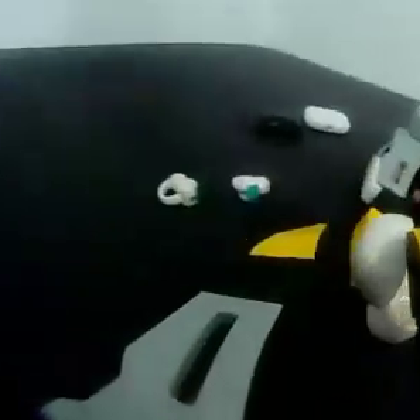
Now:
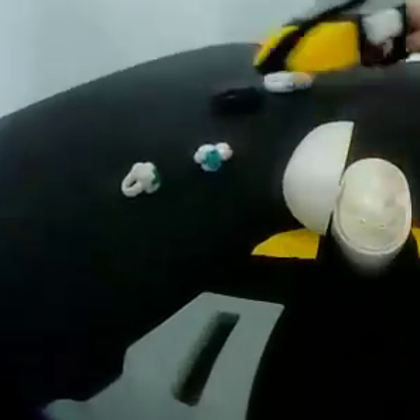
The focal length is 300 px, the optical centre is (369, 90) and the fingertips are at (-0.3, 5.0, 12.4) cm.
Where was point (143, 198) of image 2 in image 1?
[178, 209]
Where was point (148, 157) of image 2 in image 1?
[191, 171]
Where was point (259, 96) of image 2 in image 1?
[297, 129]
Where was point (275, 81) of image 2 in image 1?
[315, 116]
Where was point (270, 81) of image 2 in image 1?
[311, 115]
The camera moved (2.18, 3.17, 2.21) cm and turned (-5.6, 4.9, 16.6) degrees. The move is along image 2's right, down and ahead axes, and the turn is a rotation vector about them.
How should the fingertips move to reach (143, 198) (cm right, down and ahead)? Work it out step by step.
In image 1: (178, 209)
Lens distortion: too large to triangulate
Depth ≈ 13.4 cm
Right of the camera ≈ -13.7 cm
Down from the camera ≈ 6.5 cm
From the fingertips = (right, down, depth) - fingertips = (-13.7, 6.5, 13.4) - (-0.3, 5.0, 12.4) = (-13.4, 1.5, 1.0) cm
If I closed now, would that point be between the fingertips? no
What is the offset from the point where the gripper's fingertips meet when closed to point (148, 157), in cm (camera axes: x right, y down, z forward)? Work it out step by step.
In image 1: (191, 171)
Lens distortion: too large to triangulate
Depth ≈ 17.8 cm
Right of the camera ≈ -16.8 cm
Down from the camera ≈ 5.1 cm
From the fingertips = (right, down, depth) - fingertips = (-16.8, 5.1, 17.8) - (-0.3, 5.0, 12.4) = (-16.5, 0.1, 5.4) cm
If I closed now, would that point be between the fingertips? no
